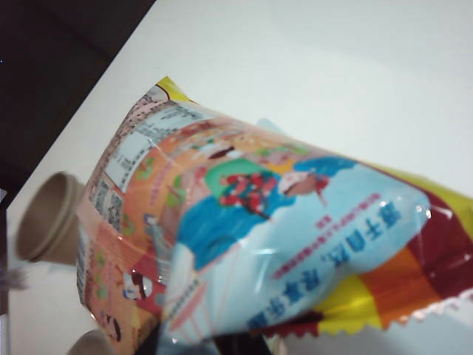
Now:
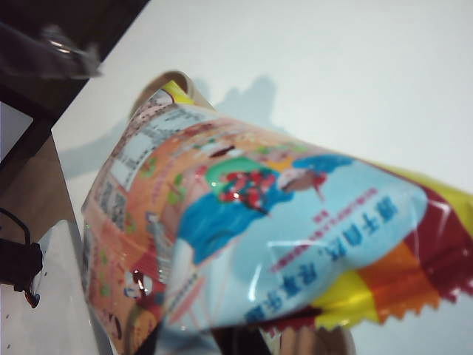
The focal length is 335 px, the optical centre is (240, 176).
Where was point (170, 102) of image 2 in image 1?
moved
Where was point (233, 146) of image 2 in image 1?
moved
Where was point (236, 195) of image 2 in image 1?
moved
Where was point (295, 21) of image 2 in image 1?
[216, 99]
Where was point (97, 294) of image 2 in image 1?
moved
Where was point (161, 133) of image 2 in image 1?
moved
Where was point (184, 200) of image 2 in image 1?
moved
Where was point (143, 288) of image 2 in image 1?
moved
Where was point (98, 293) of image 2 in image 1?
moved
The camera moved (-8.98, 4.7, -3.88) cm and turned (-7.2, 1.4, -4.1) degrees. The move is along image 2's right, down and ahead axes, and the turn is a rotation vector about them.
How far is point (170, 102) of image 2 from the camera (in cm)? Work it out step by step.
In image 1: it moved, so can't triangulate
Depth ≈ 13.7 cm
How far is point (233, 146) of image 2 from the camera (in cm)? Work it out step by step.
In image 1: it moved, so can't triangulate
Depth ≈ 8.6 cm
